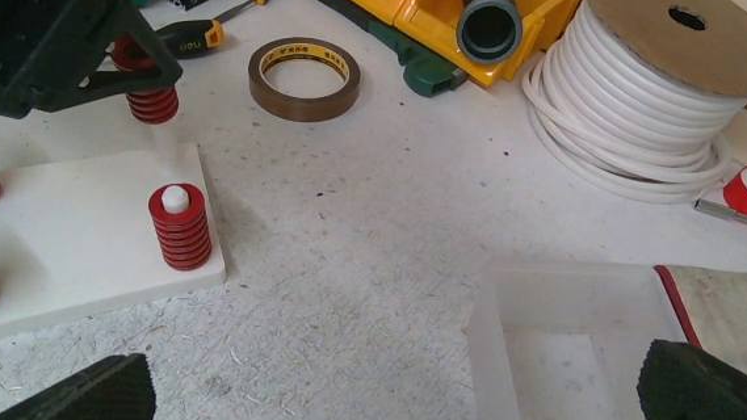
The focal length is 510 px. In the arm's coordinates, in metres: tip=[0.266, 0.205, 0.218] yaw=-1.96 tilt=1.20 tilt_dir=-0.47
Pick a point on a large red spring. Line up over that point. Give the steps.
Large red spring: at (179, 205)
Where the gripper would land: below the image
Error right in the image ≈ -0.094 m
Error up in the image ≈ 0.146 m
Image right, in the arm's axes = (cos(yaw), sin(yaw)) = (cos(-1.96), sin(-1.96)) = (-0.379, -0.925)
Image up, in the arm's axes = (-sin(yaw), cos(yaw)) = (0.925, -0.379)
Move = error right × image right + error up × image up = -0.094 × (-0.379, -0.925) + 0.146 × (0.925, -0.379) = (0.171, 0.032) m
Goal = tip + move = (0.266, 0.205) + (0.171, 0.032) = (0.437, 0.237) m
Distance to move = √(0.171² + 0.032²) = 0.174 m
Lined up already (within 0.02 m)? 0.174 ≥ 0.02, so no
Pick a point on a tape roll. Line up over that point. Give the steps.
Tape roll: at (292, 108)
Where the gripper would land: below the image
Error right in the image ≈ -0.049 m
Error up in the image ≈ 0.301 m
Image right, in the arm's axes = (cos(yaw), sin(yaw)) = (cos(-1.96), sin(-1.96)) = (-0.379, -0.925)
Image up, in the arm's axes = (-sin(yaw), cos(yaw)) = (0.925, -0.379)
Move = error right × image right + error up × image up = -0.049 × (-0.379, -0.925) + 0.301 × (0.925, -0.379) = (0.297, -0.069) m
Goal = tip + move = (0.266, 0.205) + (0.297, -0.069) = (0.563, 0.136) m
Distance to move = √(0.297² + (-0.069)²) = 0.305 m
Lined up already (within 0.02 m)? 0.305 ≥ 0.02, so no
